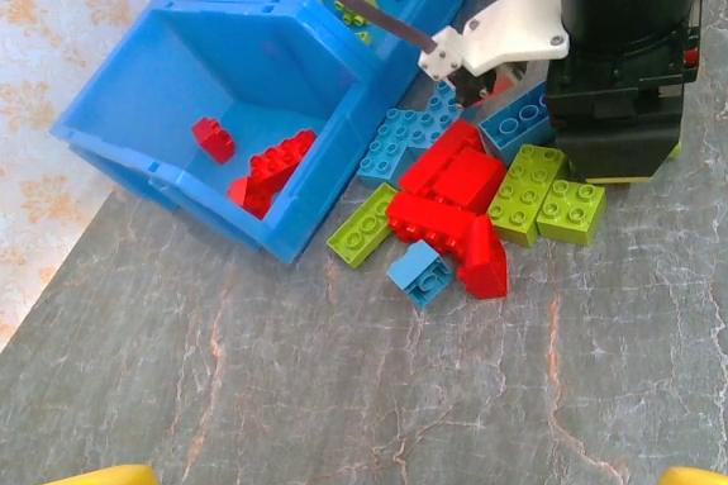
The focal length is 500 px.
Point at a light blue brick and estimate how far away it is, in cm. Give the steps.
Position in the image: (420, 272)
Endpoints: (403, 290), (439, 254)
Size in pixels = sqrt((439 - 403)^2 + (290 - 254)^2) = 51 px
Physical size ≈ 3.1 cm
Depth = focal length * physical size / size in pixels = 500 * 3.1 / 51 = 30.4 cm
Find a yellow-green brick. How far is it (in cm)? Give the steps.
Position in the image: (515, 205)
Endpoints: (505, 239), (545, 148)
Size in pixels = sqrt((545 - 505)^2 + (239 - 148)^2) = 99 px
Physical size ≈ 6.5 cm
Depth = focal length * physical size / size in pixels = 500 * 6.5 / 99 = 32.8 cm
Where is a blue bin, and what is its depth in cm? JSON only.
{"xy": [274, 69], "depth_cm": 41.7}
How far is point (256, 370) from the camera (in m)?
0.370
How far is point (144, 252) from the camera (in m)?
0.486
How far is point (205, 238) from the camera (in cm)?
45.6
